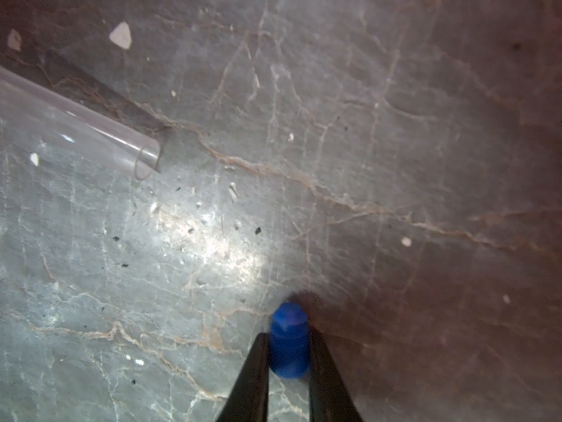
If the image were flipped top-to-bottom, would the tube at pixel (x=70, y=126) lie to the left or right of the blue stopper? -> left
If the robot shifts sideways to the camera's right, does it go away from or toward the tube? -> away from
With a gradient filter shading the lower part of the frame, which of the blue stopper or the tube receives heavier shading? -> the blue stopper
